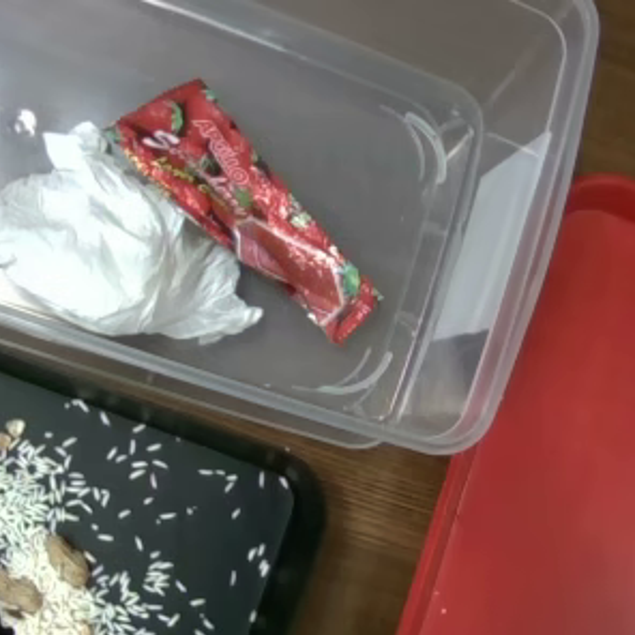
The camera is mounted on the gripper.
from the camera's view, the red wrapper is, relative to the white napkin @ <110, 258>, on the right.
Centring the black tray @ <196, 515> horizontally in the photo means moving it to the right.
Looking at the image, the black tray @ <196, 515> is positioned relative to the red wrapper in this vertical direction: down.
The vertical direction in the picture that takes the white napkin @ <110, 258> to the black tray @ <196, 515> is down.
